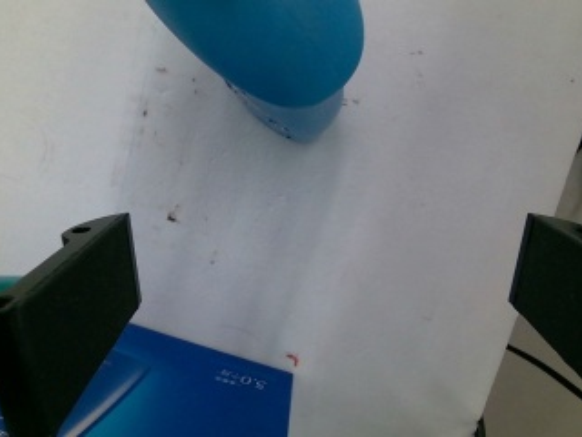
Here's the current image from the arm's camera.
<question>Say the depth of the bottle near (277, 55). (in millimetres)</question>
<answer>around 112 mm</answer>
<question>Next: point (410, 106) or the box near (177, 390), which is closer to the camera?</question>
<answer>the box near (177, 390)</answer>
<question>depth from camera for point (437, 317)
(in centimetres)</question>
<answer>around 28.4 cm</answer>
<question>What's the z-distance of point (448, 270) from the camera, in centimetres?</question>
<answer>around 28.0 cm</answer>
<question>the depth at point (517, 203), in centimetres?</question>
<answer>around 27.3 cm</answer>
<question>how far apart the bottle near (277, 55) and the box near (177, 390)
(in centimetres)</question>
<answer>around 20.0 cm</answer>
